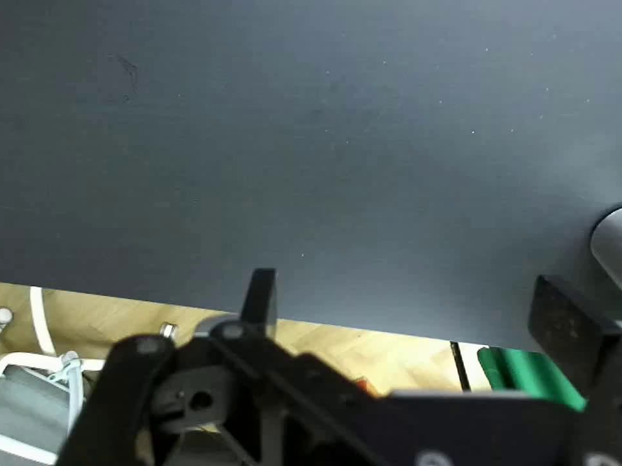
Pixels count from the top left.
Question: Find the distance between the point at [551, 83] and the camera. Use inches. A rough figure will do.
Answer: 21 inches.

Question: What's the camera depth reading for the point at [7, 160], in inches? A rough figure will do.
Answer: 26 inches.

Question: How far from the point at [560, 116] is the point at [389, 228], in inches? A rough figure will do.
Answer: 10 inches.

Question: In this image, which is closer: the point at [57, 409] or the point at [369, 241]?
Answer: The point at [369, 241].

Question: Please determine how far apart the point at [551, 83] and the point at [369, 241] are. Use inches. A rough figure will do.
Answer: 12 inches.

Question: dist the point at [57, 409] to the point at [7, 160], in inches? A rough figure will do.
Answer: 41 inches.

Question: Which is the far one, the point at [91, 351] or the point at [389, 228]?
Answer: The point at [91, 351].

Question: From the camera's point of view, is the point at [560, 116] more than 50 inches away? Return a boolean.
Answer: False

